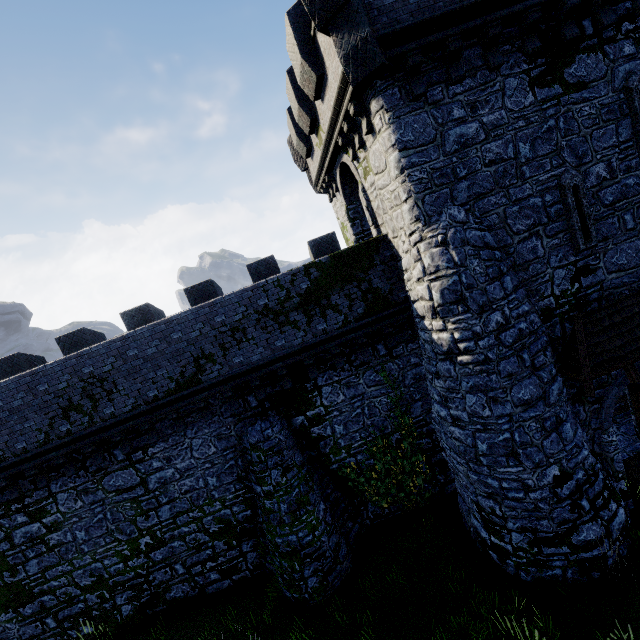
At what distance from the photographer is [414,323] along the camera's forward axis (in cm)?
1138

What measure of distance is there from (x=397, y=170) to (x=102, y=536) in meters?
15.6

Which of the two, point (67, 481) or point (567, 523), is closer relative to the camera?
point (567, 523)

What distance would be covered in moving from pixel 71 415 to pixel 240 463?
5.76 meters

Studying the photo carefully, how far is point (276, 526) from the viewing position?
10523 millimetres

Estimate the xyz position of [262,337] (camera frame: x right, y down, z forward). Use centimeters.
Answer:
(-192, 59, 1070)

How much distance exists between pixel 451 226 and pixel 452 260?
899 mm

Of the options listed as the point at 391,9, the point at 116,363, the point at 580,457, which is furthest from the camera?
the point at 116,363

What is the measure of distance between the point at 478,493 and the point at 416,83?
1101 cm

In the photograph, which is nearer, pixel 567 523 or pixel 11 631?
pixel 567 523

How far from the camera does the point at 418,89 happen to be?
24.6 feet

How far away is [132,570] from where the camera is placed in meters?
11.8

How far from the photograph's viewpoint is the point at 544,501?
324 inches

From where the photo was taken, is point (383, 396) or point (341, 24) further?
point (383, 396)

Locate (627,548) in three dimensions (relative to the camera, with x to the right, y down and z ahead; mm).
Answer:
(8326, 6187, 8664)

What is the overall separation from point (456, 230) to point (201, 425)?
10266mm

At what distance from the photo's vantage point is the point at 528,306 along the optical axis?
8.35 metres

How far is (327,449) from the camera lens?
1196cm

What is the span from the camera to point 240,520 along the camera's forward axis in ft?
39.3

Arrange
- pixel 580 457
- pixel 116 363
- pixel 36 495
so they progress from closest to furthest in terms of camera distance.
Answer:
pixel 580 457
pixel 116 363
pixel 36 495

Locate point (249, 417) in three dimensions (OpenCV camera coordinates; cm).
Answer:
(-254, 351, 1152)

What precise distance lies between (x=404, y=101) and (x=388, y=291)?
5.36m

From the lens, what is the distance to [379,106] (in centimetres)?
788
